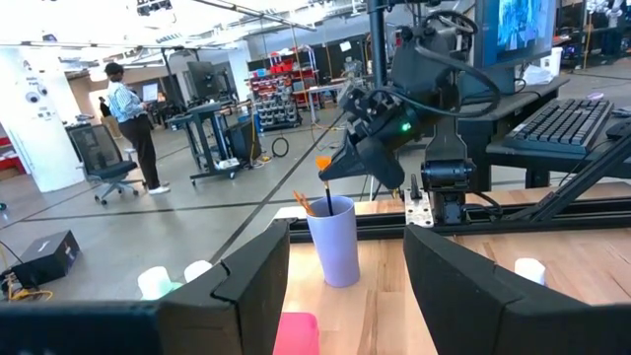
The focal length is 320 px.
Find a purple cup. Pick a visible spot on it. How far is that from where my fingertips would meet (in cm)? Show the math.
Where the fingertips would meet: at (348, 236), depth ≈ 11.0 cm
Purple cup: at (331, 228), depth ≈ 46.7 cm
Ahead = object depth - fingertip depth = 46.7 - 11.0 = 35.7 cm
Right of the fingertips ≈ 0.9 cm
Down from the fingertips ≈ 5.1 cm
Straight-line distance = sqrt(ahead^2 + right^2 + down^2) = sqrt(35.7^2 + 0.9^2 + 5.1^2) = 36.1 cm
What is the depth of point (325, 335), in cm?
42.3
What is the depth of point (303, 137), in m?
5.534
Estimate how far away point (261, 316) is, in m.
0.074
